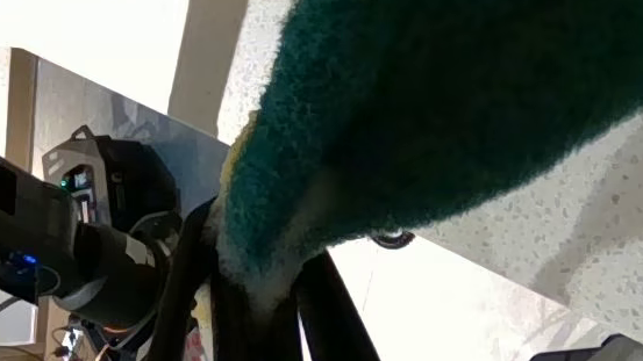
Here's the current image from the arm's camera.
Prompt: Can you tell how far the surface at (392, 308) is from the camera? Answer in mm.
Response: That's 1442 mm.

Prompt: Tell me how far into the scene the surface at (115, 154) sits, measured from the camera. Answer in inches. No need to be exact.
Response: Its depth is about 82 in.

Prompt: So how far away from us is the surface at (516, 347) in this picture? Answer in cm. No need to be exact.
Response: 123 cm.

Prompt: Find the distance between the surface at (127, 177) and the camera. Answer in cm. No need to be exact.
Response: 208 cm, roughly.

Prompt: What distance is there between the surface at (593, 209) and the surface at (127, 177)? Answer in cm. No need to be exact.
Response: They're about 184 cm apart.

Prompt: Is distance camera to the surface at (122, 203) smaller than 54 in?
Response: no

